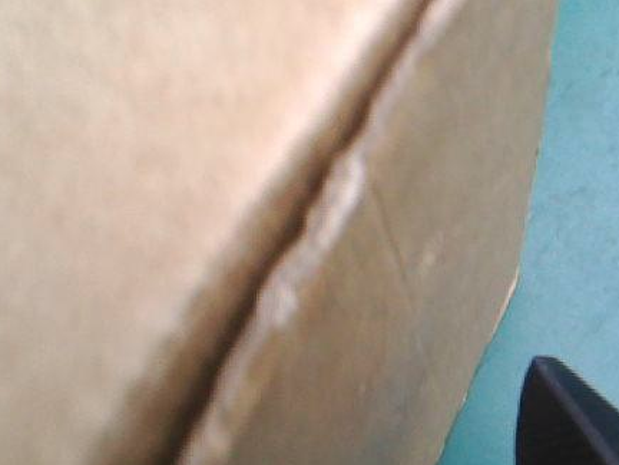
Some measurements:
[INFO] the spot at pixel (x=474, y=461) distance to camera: 22.9 cm
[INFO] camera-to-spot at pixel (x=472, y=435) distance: 23.1 cm
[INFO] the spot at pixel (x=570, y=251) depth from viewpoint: 24.4 cm
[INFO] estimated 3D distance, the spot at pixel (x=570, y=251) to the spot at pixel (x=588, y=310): 2.1 cm
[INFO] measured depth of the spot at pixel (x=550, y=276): 24.2 cm
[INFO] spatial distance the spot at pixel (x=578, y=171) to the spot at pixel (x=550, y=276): 4.1 cm
